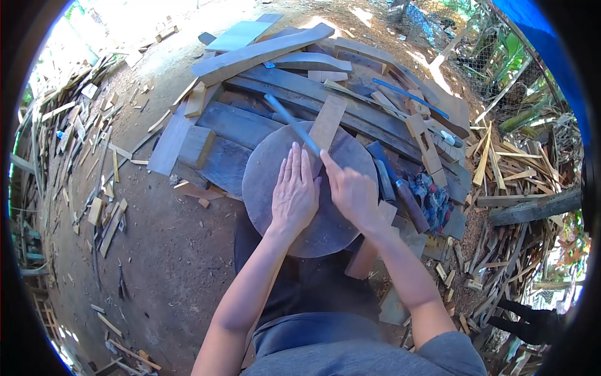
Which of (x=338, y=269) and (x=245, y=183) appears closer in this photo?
(x=245, y=183)

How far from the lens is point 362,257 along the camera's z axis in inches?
14.77

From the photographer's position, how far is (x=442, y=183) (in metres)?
0.43

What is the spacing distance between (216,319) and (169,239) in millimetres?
1055

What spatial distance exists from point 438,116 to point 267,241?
0.68 metres

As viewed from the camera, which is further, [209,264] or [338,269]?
[209,264]

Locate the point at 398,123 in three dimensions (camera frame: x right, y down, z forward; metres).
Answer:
(0.271, -0.184, 0.475)

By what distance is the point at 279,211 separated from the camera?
0.34m

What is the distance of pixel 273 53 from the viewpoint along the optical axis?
0.49 metres

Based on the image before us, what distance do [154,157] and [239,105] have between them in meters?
0.29

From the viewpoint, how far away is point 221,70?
1.418 feet

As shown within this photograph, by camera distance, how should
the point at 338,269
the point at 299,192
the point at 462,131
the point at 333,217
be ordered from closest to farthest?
the point at 299,192, the point at 333,217, the point at 338,269, the point at 462,131

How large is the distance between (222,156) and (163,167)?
17.1cm

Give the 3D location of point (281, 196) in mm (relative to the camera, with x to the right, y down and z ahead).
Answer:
(-38, 13, 348)

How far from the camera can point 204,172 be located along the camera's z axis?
0.43 meters

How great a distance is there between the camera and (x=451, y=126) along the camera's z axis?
526 millimetres

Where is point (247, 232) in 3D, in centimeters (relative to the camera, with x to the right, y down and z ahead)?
(-16.8, 13.5, 56.1)

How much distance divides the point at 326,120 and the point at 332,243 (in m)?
0.26

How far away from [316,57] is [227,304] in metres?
0.69

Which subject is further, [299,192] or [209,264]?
[209,264]

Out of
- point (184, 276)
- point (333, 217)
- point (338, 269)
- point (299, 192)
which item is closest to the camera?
point (299, 192)

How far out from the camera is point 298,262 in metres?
0.53

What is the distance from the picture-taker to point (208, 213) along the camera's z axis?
1.06 metres
